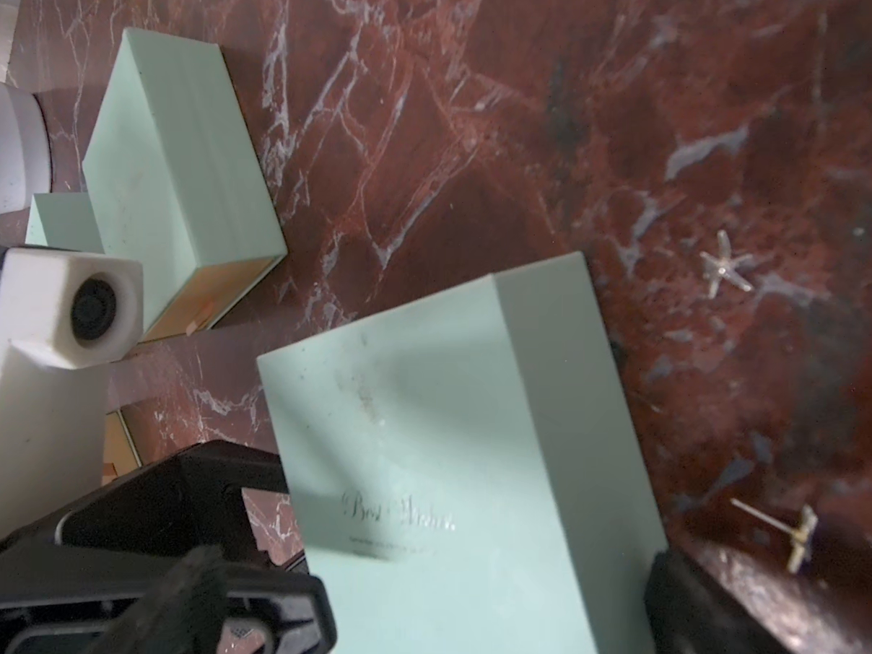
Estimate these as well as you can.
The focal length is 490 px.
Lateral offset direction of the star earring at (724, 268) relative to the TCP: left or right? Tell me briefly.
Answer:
For the star earring at (724, 268), it's right.
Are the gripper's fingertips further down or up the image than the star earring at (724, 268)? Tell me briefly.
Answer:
The gripper's fingertips are further down in the image.
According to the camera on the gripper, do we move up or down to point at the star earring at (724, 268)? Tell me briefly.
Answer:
Camera frame says up.
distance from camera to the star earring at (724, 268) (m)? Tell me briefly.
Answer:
It's roughly 0.094 metres from the lens.
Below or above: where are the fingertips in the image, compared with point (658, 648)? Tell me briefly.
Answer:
The fingertips appear above point (658, 648) in the image.
